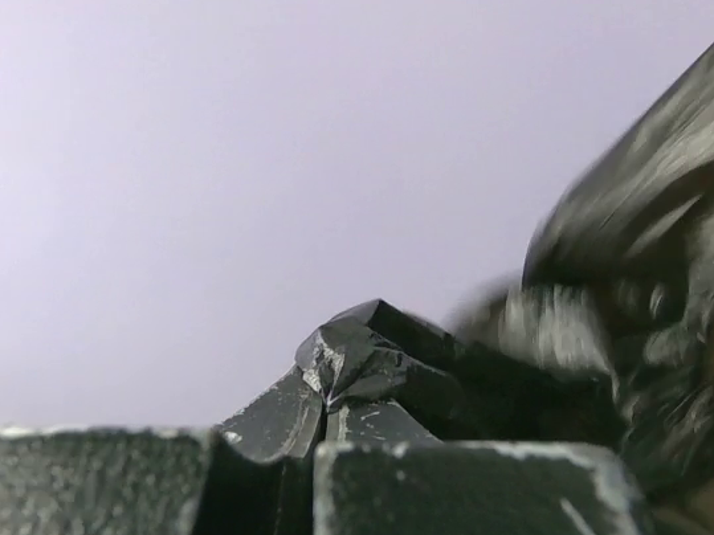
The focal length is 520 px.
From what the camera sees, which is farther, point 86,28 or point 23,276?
point 23,276

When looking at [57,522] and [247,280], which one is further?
[247,280]

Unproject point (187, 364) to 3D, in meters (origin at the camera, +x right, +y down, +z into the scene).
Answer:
(-0.162, 0.093, 0.493)

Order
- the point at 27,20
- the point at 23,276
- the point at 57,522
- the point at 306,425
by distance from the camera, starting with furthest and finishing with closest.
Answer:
the point at 23,276 > the point at 27,20 > the point at 306,425 > the point at 57,522

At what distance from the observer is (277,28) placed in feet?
1.461

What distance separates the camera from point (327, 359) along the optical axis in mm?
118

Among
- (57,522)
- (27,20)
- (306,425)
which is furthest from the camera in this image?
(27,20)

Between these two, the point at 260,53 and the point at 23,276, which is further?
the point at 23,276

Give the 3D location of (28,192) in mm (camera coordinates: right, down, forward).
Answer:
(-299, -68, 470)

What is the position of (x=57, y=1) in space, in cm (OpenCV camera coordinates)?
(-25.0, -22.2, 43.5)

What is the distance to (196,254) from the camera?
47.4cm

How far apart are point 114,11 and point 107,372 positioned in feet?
1.063

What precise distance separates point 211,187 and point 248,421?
1.346 ft

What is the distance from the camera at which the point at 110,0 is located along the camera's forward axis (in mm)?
434

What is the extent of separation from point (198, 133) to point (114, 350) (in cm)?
22.0

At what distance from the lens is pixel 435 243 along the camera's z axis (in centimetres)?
46.3

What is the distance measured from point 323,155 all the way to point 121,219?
0.194m

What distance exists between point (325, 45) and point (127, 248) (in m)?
0.253

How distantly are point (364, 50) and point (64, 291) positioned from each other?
13.87 inches

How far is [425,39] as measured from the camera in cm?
44.5

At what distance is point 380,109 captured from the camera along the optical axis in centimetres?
45.2

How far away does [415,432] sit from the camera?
0.260ft

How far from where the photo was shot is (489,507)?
3.1 centimetres
